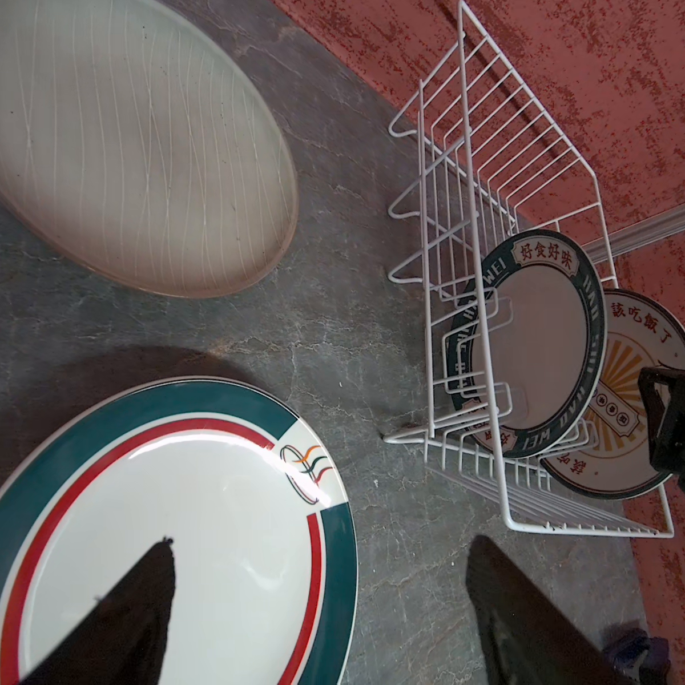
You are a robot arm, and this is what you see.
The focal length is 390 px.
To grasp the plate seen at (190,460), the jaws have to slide left.
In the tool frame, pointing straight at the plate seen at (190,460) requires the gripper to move down.
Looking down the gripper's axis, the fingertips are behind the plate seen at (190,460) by 10.4 cm.
